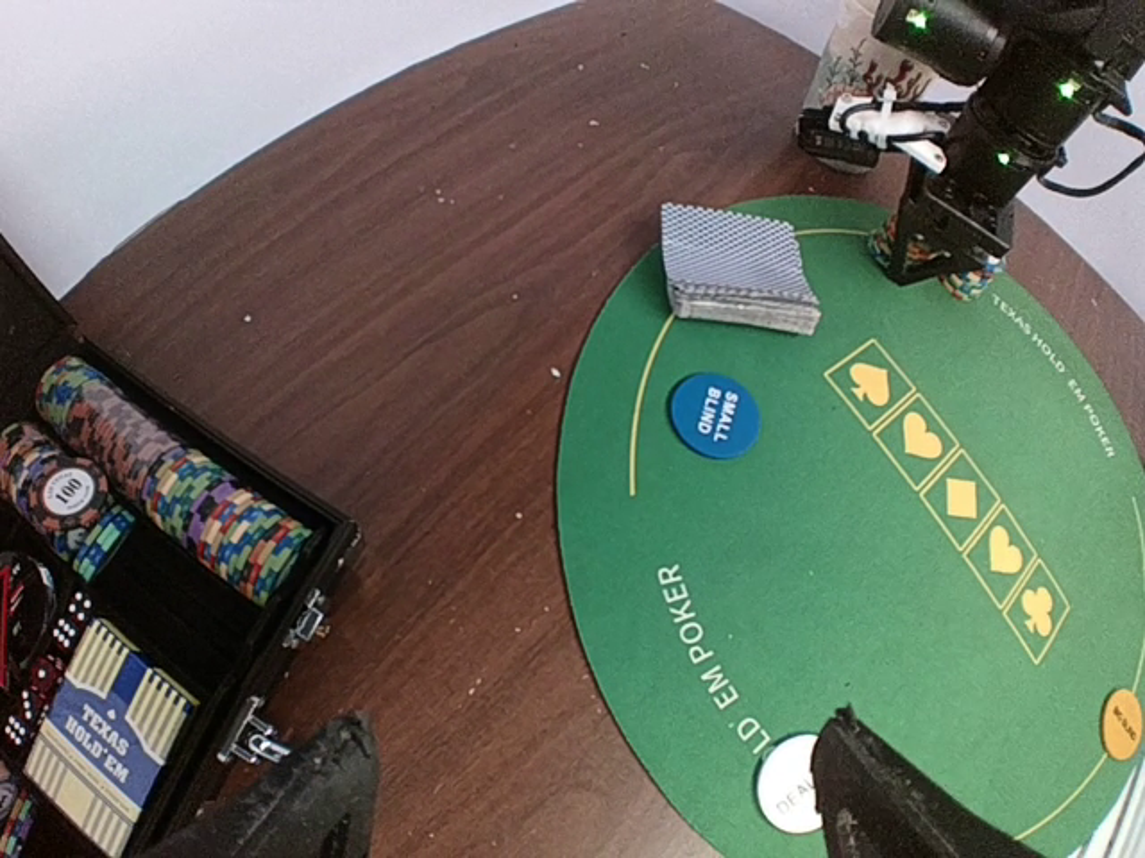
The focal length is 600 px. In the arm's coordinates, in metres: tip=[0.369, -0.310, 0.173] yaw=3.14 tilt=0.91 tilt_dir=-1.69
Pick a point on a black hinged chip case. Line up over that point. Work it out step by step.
Black hinged chip case: pixel (224, 647)
Spot straight below the gripper: (546, 738)
Offset right in the picture ≈ -0.145 m
Offset up in the picture ≈ 0.026 m
Picture right, in the arm's axes = (cos(yaw), sin(yaw)) = (cos(3.14), sin(3.14)) = (-1.000, 0.002)
Picture up, in the arm's axes = (-sin(yaw), cos(yaw)) = (-0.002, -1.000)
Move = offset right × picture right + offset up × picture up = -0.145 × (-1.000, 0.002) + 0.026 × (-0.002, -1.000) = (0.145, -0.026) m
Target = tip + move = (0.369, -0.310) + (0.145, -0.026) = (0.514, -0.336) m
Distance to move = √(0.145² + (-0.026)²) = 0.147 m
Lined up to begin with (within 0.02 m)? 0.147 ≥ 0.02, so no
